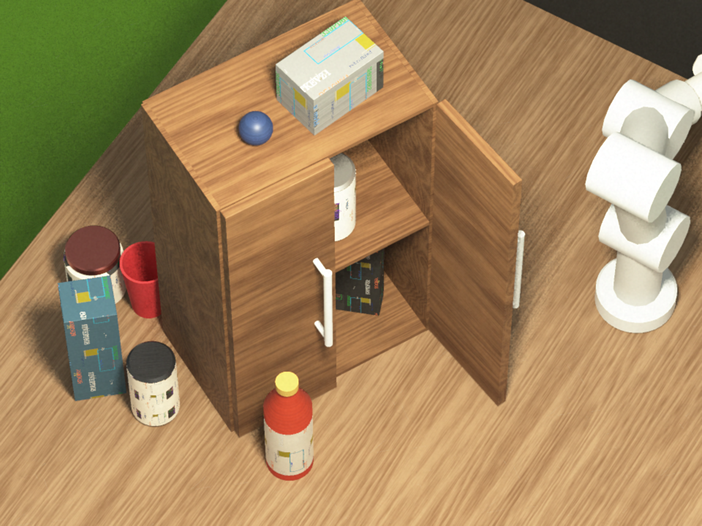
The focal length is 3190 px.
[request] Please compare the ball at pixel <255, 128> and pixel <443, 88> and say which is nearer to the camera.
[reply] the ball at pixel <255, 128>
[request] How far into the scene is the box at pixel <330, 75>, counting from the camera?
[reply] 3.91 metres
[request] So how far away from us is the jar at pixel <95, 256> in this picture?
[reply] 4.38 metres
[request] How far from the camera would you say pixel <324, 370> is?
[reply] 4.32 metres
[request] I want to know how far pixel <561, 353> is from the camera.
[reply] 4.41 metres
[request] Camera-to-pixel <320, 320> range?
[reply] 4.21 metres
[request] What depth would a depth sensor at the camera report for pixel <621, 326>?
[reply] 4.41 metres
